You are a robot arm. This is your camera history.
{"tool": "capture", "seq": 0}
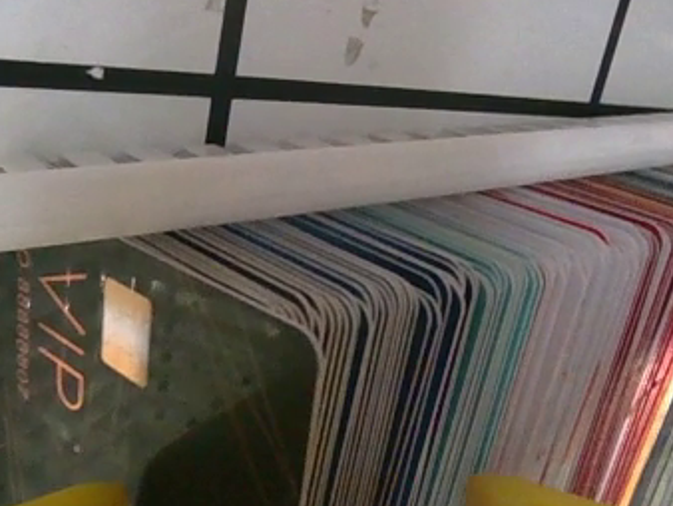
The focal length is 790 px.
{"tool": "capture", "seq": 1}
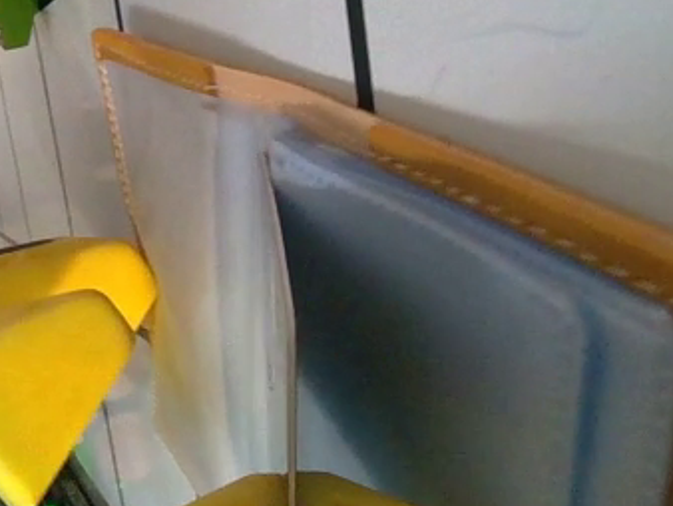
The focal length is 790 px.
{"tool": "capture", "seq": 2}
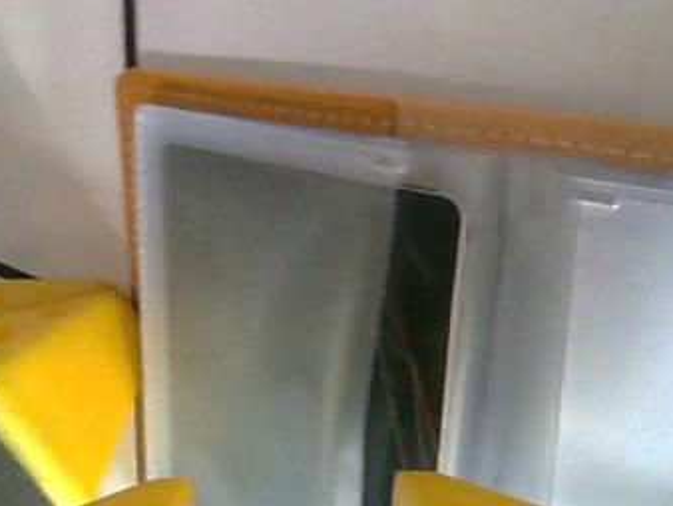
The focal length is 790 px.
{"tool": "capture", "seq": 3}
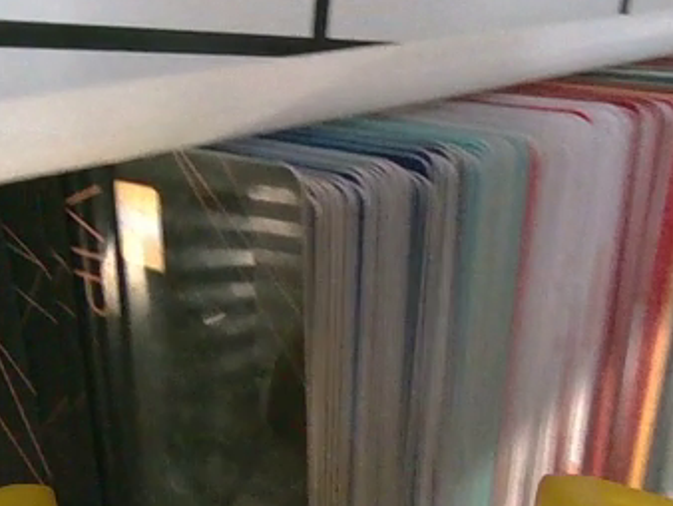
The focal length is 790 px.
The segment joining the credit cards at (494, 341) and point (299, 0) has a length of 7.2 cm.
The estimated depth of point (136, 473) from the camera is 11.5 cm.
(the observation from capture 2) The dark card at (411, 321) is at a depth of 11.0 cm.
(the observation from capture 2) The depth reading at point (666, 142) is 9.2 cm.
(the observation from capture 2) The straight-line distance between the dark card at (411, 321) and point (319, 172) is 2.5 cm.
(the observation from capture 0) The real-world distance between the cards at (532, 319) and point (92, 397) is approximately 5.6 cm.
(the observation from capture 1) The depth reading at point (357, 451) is 11.4 cm.
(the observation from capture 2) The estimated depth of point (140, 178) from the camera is 13.3 cm.
